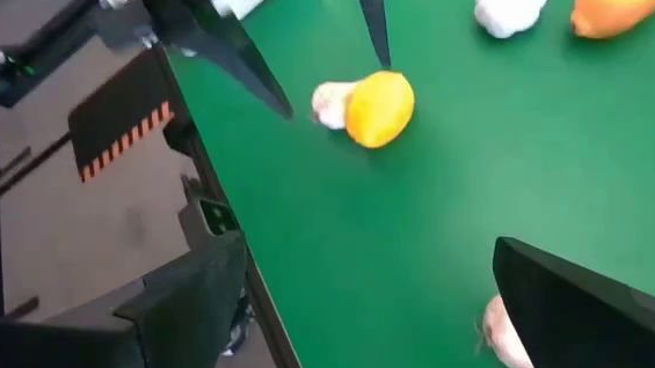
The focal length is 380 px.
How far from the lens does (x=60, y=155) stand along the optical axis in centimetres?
185.4

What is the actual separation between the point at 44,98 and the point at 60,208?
782 millimetres

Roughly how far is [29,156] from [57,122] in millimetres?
227

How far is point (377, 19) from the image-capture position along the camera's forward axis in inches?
7.88

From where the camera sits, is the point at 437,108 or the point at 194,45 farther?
the point at 437,108

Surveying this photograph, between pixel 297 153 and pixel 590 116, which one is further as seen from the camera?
pixel 297 153

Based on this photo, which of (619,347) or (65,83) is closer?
(619,347)

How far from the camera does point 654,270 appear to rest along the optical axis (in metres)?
0.234

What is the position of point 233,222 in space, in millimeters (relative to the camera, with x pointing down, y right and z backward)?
(37, -88, -359)

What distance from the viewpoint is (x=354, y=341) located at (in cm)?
29.1

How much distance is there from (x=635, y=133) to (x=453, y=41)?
16.2cm

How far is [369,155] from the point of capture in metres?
0.336

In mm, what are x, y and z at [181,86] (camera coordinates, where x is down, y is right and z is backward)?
(-119, -178, -462)

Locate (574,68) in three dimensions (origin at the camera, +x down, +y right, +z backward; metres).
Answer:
(-0.092, 0.196, -0.291)

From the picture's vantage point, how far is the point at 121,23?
0.194 meters

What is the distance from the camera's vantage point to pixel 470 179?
29.5 cm

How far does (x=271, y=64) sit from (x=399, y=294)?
0.278m

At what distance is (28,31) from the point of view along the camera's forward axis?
1.938 feet

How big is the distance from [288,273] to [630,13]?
1.070 ft

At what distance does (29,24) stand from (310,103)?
0.528m

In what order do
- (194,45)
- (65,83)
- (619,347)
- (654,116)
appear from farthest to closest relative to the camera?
(65,83)
(654,116)
(194,45)
(619,347)

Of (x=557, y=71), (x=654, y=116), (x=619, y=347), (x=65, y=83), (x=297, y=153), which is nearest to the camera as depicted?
(x=619, y=347)

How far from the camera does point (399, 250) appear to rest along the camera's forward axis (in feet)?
0.983
